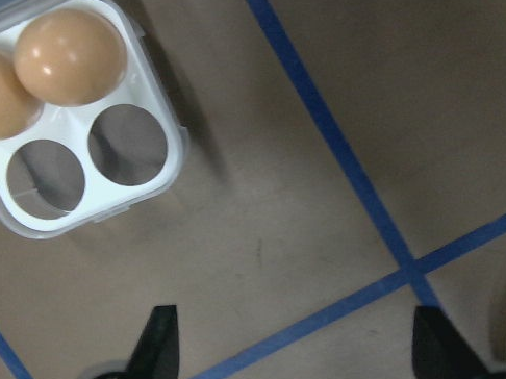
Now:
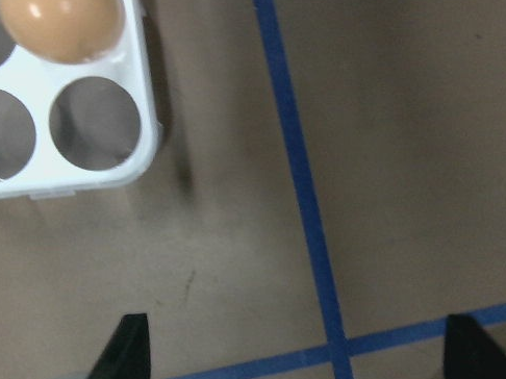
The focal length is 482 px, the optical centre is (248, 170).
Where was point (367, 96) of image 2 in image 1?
[366, 34]
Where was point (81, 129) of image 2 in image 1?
[124, 150]
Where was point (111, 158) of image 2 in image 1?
[153, 168]
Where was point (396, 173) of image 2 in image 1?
[416, 96]
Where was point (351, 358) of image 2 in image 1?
[427, 275]
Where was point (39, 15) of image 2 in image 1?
[52, 72]
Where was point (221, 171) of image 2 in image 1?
[254, 146]
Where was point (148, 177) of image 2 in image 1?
[192, 173]
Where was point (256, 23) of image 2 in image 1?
[242, 3]
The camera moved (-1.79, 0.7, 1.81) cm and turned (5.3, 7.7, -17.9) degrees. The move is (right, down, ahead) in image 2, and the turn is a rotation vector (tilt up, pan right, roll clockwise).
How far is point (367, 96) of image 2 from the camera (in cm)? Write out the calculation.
Match in image 1: (366, 34)
Lens distortion: small
With the camera's turn undone = (366, 34) rotated by (-5.3, -7.7, 17.9) degrees = (326, 114)
Parallax in x = 326 - 367 = -41 px
Pixels from centre = 326 - 248 = 78 px
Depth = (focal length * move right - pixels from centre * move ahead) / parallax = (482 * (-1.79) - 78 * 1.81) / (-41) = (-862.78 - 141.18) / (-41) = -1003.96 / (-41) = 24.5 cm
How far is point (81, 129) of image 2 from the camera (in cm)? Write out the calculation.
Match in image 1: (124, 150)
Lens distortion: small
With the camera's turn undone = (124, 150) rotated by (-5.3, -7.7, 17.9) degrees = (59, 145)
Parallax in x = 59 - 81 = -22 px
Pixels from centre = 59 - 248 = -189 px
Depth = (focal length * move right - pixels from centre * move ahead) / parallax = (482 * (-1.79) - (-189) * 1.81) / (-22) = (-862.78 - (-342.09)) / (-22) = -520.69 / (-22) = 23.7 cm
